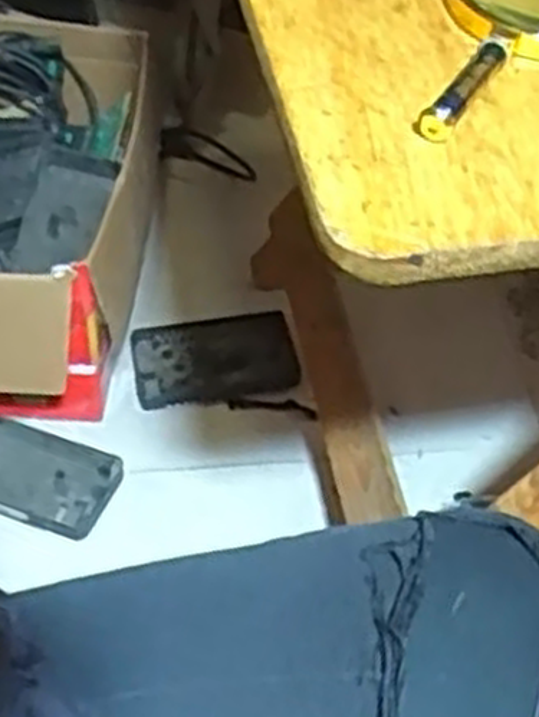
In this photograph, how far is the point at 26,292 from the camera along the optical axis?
87.7 cm

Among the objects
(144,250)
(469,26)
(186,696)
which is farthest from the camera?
(144,250)

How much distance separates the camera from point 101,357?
972 mm

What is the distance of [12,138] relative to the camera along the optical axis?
3.482 ft

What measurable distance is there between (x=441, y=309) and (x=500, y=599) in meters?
0.706

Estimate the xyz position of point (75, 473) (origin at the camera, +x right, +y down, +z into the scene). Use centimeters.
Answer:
(-17.1, 10.1, 98.4)

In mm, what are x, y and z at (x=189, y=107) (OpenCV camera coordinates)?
(-91, -287, 1216)

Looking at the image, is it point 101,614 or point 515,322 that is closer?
point 101,614

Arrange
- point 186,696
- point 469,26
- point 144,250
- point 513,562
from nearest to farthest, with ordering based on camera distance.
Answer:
point 186,696 < point 513,562 < point 469,26 < point 144,250

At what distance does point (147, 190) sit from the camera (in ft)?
3.416

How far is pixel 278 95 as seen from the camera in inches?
18.69

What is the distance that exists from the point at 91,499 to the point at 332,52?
1.917ft

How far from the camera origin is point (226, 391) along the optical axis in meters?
1.036

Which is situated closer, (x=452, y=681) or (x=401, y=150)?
(x=452, y=681)

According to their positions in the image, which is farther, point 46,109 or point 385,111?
point 46,109

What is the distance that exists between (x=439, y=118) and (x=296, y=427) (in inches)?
24.51

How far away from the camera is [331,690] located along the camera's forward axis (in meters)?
0.388

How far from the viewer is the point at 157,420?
1.042m

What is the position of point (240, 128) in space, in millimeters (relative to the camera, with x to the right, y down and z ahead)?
(-35, -279, 1289)

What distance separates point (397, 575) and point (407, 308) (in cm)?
70.9

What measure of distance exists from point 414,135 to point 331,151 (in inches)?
1.59

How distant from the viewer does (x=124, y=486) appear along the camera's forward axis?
995 millimetres

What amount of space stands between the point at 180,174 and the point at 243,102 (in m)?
0.118
